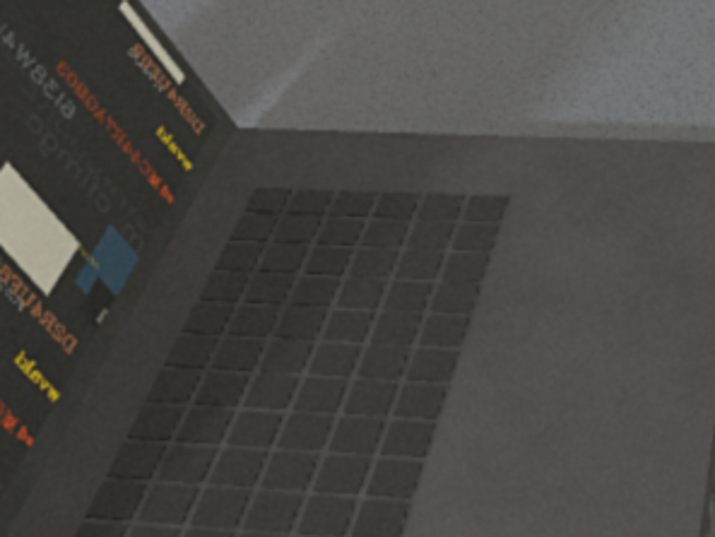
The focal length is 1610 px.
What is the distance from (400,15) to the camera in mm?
825

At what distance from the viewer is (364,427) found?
0.580 metres

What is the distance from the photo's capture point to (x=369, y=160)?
27.94 inches

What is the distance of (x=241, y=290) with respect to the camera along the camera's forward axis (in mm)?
653

